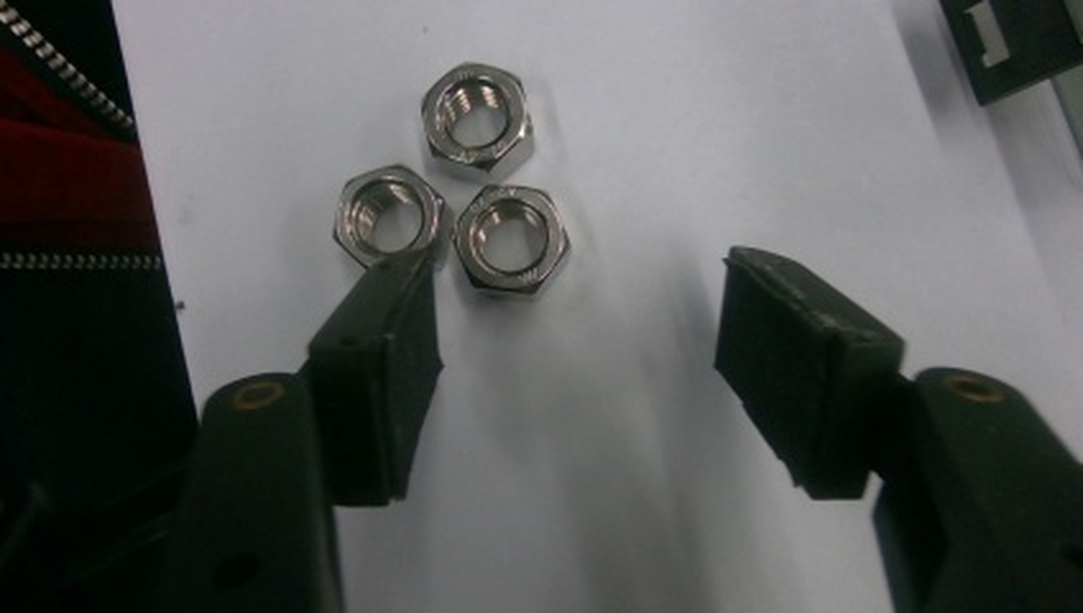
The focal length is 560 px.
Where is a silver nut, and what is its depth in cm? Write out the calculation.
Position in the image: (476, 88)
Edges: (477, 65), (477, 180)
Apparent span = 180 - 65 = 115 px
Actual span ≈ 2.3 cm
Distance = focal length · actual span / apparent span = 560 · 2.3 / 115 = 11.2 cm
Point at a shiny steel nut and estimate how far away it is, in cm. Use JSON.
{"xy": [384, 187], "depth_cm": 11.1}
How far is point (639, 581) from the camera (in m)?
0.11
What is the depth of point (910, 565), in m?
0.06
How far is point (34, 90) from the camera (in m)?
0.13
